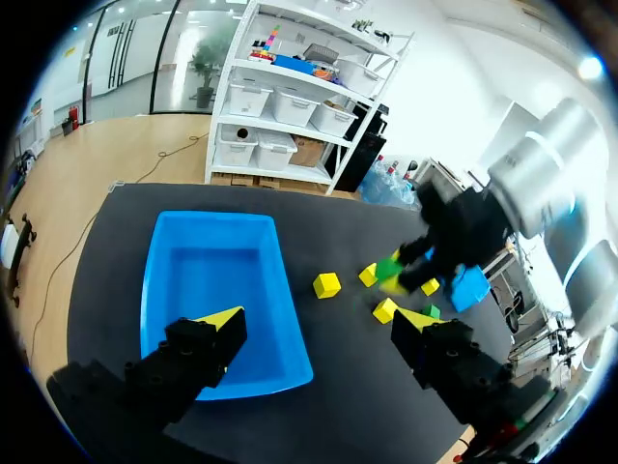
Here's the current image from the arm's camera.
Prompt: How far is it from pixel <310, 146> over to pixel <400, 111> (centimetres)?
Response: 132.6 cm.

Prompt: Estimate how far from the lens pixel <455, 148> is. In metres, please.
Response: 2.555 m.

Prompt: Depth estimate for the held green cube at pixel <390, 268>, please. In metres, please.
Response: 0.281 m.

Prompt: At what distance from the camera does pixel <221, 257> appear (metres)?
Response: 0.290 m.

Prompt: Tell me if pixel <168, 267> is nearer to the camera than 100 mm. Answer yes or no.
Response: No.

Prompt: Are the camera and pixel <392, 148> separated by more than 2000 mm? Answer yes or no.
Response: Yes.

